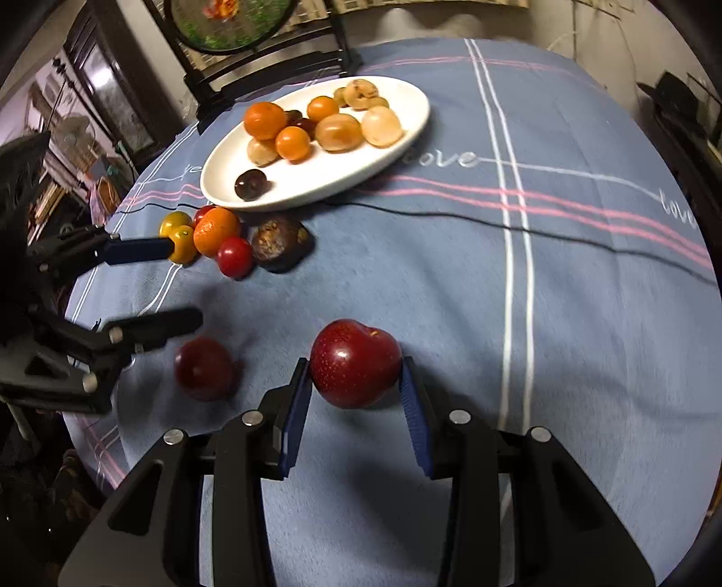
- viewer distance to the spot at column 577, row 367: 110 mm
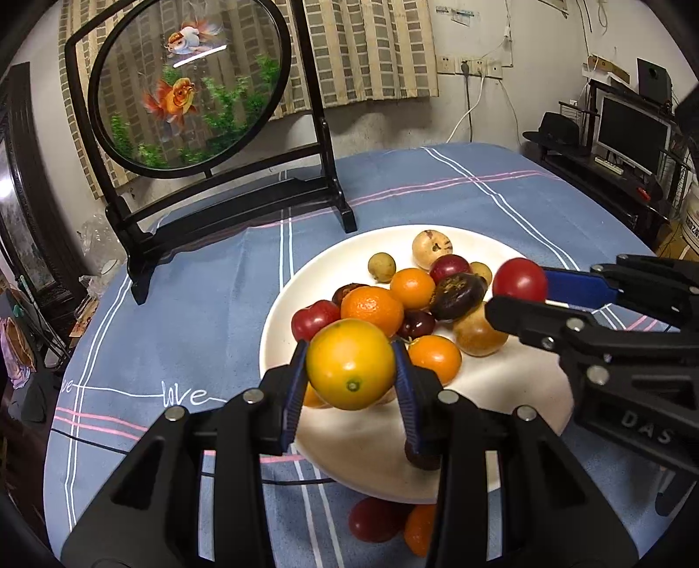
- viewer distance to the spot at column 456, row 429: 61 mm
